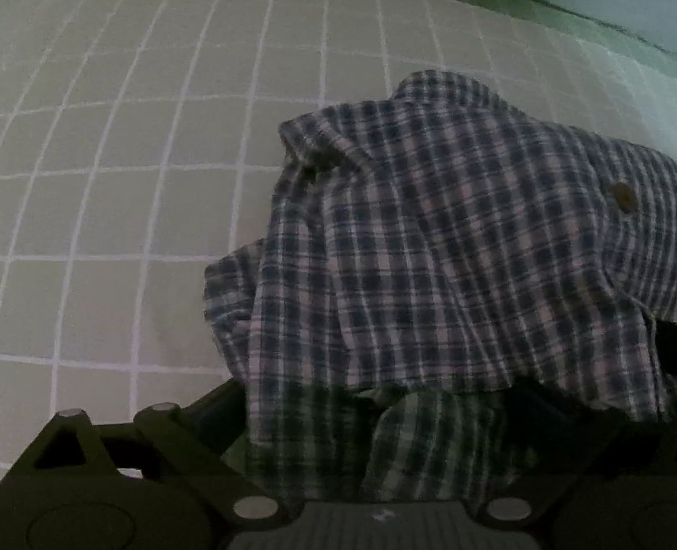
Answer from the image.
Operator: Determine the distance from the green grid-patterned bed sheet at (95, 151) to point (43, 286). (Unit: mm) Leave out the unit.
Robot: 79
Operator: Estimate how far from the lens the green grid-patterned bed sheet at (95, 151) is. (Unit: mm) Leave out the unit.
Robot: 199
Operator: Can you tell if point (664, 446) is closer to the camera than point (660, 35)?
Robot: yes
